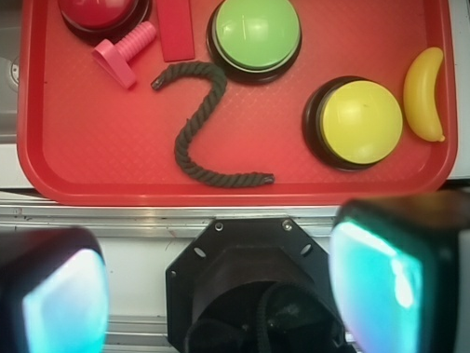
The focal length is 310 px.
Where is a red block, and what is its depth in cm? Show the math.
Position in the image: (177, 25)
Opposite edges: (158, 28), (191, 25)
Apparent size = sqrt((191 - 158)**2 + (28 - 25)**2) = 33 px
Actual size ~ 3.0 cm
Distance from the camera = focal length * actual size / apparent size = 310 * 3.0 / 33 = 28.2 cm
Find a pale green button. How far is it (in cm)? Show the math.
Position in the image: (258, 28)
Opposite edges: (210, 21), (300, 39)
Apparent size = sqrt((300 - 210)**2 + (39 - 21)**2) = 92 px
Actual size ~ 7.7 cm
Distance from the camera = focal length * actual size / apparent size = 310 * 7.7 / 92 = 25.9 cm
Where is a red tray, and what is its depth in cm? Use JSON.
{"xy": [62, 161], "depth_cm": 27.9}
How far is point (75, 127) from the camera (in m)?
0.280
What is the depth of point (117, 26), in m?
0.262
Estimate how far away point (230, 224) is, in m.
0.263
